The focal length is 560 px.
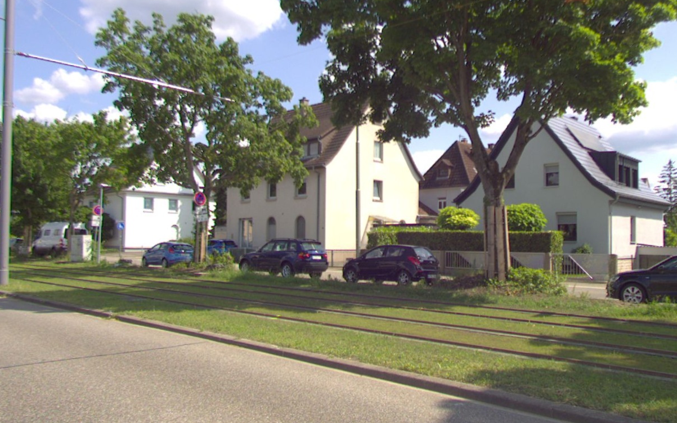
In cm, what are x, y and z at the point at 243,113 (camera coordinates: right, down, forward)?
(-440, -447, 2705)

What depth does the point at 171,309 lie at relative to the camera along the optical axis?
510 inches

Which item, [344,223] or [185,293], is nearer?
[185,293]

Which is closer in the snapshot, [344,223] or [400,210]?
[344,223]

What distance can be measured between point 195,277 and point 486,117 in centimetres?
1395

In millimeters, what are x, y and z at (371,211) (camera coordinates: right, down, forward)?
(2552, 31, 41739)

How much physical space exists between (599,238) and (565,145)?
502 centimetres

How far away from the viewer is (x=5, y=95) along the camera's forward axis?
765 inches

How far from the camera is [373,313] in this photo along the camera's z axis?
1205cm

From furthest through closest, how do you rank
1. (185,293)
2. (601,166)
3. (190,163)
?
(601,166)
(190,163)
(185,293)

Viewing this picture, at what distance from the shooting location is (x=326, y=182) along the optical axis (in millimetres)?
38686

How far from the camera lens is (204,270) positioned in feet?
88.5

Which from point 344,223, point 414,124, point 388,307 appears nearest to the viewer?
point 388,307

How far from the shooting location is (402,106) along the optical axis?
1918cm

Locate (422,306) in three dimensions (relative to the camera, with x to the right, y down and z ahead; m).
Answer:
(2.05, 2.23, 13.41)

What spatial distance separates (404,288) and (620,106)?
812 centimetres

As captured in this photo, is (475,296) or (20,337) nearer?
(20,337)

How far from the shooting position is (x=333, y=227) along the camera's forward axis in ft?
128

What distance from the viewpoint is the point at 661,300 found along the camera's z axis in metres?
13.0

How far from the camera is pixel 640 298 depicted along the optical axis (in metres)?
13.3

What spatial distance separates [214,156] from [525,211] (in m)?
14.9

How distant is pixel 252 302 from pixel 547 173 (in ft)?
67.8

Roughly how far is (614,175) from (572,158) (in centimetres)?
320
